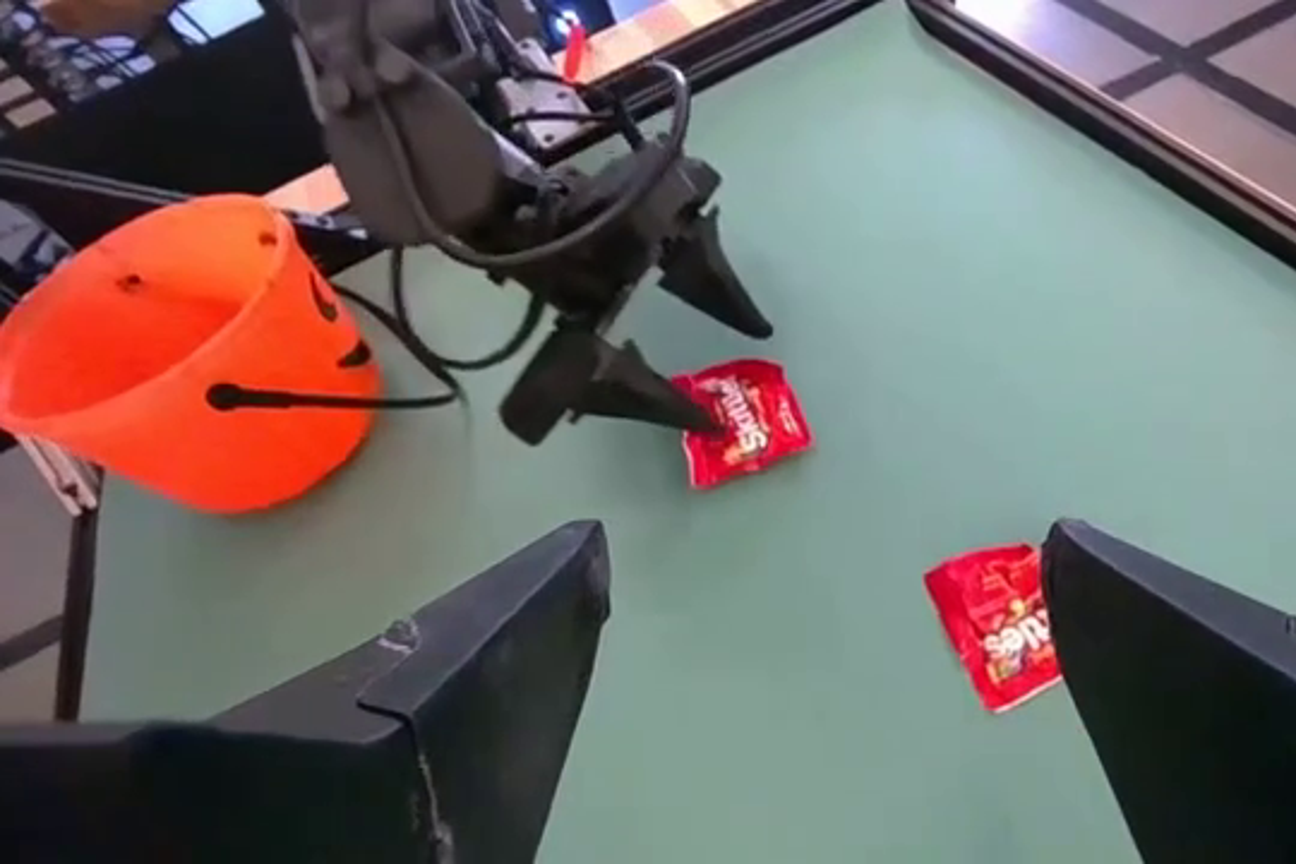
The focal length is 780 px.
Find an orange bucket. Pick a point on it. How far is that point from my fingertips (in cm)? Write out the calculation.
Where the fingertips would meet: pixel (840, 566), depth: about 10.9 cm
Orange bucket: pixel (188, 310), depth: about 52.3 cm
Forward = object depth - fingertip depth = 52.3 - 10.9 = 41.4 cm
Right of the fingertips: about -40.1 cm
Down from the fingertips: about -10.2 cm
Total distance = sqrt(forward^2 + right^2 + down^2) = sqrt(41.4^2 + (-40.1)^2 + (-10.2)^2) = 58.5 cm
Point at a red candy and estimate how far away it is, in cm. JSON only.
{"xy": [738, 387], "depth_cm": 46.2}
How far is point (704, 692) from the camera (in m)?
0.378
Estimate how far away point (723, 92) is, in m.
0.675
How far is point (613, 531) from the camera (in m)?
0.441
